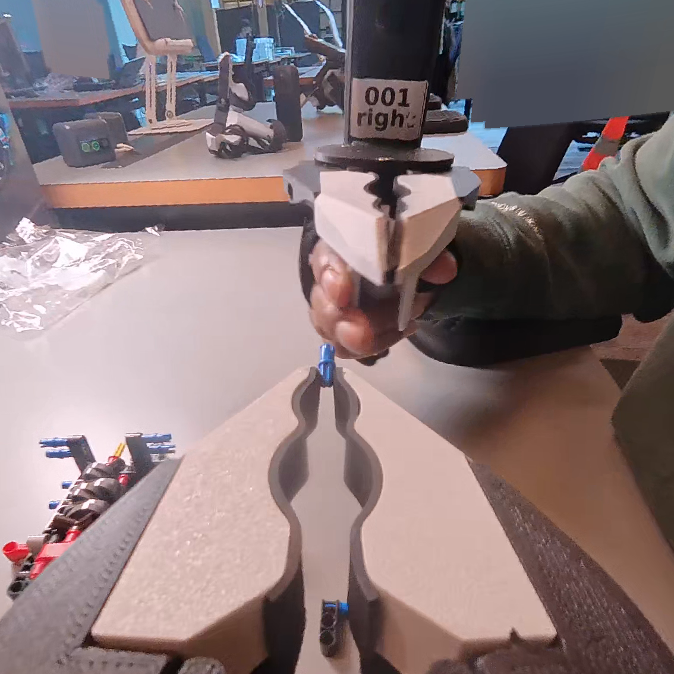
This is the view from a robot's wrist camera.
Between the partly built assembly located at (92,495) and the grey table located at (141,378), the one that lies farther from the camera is the grey table.
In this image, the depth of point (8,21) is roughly 346.5 cm.
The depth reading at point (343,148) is 27.5 cm.
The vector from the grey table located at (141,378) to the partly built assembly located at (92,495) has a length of 16.0 cm.
